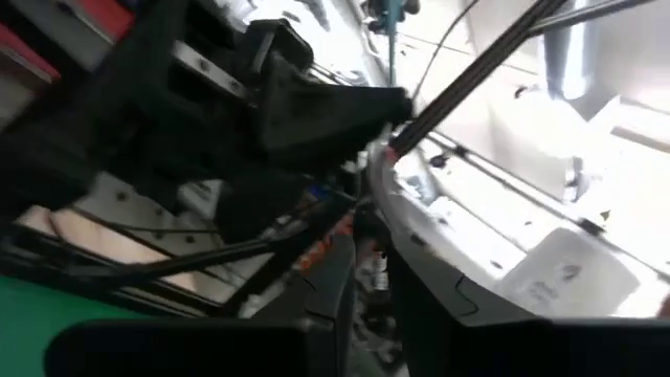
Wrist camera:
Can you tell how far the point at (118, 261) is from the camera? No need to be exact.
52 cm

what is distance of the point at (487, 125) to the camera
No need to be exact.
338 cm

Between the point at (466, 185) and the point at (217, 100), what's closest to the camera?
The point at (217, 100)

